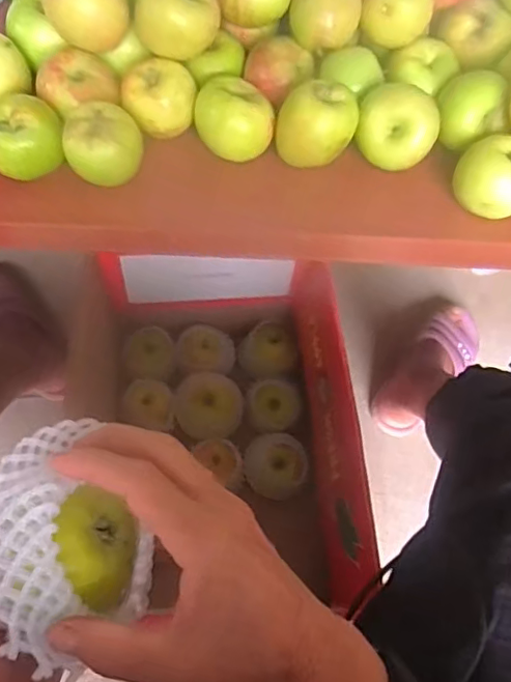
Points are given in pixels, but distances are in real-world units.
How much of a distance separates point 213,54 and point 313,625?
44.5cm

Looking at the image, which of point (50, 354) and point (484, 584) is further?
point (50, 354)

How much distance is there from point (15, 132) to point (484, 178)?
0.356m

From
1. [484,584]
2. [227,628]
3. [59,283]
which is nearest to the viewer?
[227,628]

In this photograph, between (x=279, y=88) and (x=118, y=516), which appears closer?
(x=118, y=516)

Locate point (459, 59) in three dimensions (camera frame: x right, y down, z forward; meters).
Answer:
(0.179, -0.247, 0.522)

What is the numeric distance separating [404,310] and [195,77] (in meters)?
0.565

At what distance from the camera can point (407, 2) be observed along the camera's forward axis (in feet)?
1.538

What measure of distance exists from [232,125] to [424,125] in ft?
0.489

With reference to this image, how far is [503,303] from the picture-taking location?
94.2 centimetres

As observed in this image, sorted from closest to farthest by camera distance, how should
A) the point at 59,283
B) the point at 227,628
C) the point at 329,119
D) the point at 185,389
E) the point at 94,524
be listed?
the point at 227,628
the point at 94,524
the point at 329,119
the point at 185,389
the point at 59,283

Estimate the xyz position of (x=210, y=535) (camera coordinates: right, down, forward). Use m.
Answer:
(-0.018, 0.079, 0.235)

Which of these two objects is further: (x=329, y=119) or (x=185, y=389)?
(x=185, y=389)

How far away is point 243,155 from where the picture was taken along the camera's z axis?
0.478 meters

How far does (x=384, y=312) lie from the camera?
36.74 inches

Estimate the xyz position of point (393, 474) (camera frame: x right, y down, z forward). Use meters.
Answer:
(0.188, 0.182, 0.801)

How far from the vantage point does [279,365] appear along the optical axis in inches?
32.14

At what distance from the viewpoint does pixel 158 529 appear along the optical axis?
0.233 m

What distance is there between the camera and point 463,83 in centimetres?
48.1

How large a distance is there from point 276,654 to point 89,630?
0.075 m

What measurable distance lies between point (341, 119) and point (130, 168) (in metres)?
0.169

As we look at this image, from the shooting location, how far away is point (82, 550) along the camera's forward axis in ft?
0.792

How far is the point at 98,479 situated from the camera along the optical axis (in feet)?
0.800
